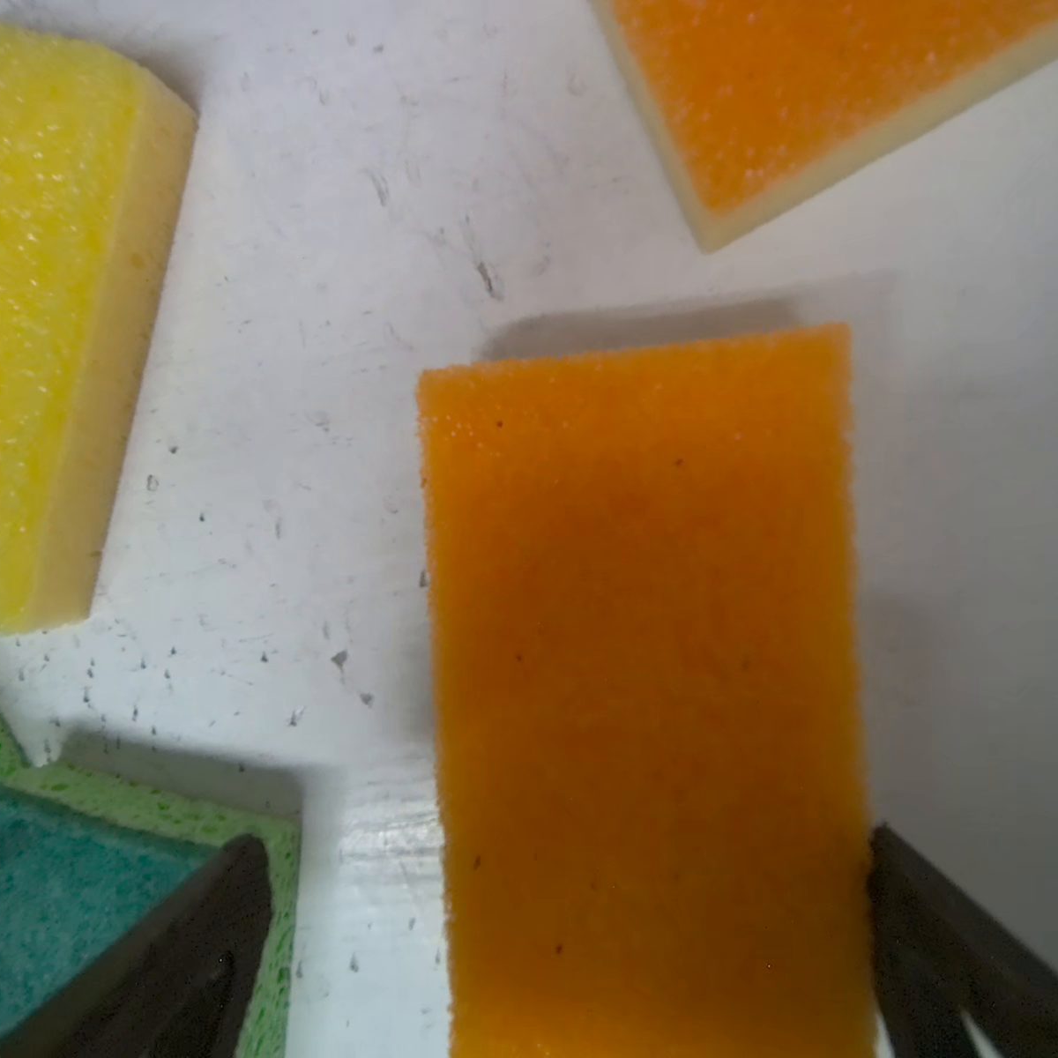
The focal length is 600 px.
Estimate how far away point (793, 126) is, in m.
0.089
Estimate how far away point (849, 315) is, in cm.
10.5
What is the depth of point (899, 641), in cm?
10.4
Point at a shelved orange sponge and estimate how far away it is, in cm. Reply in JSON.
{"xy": [650, 773], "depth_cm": 9.2}
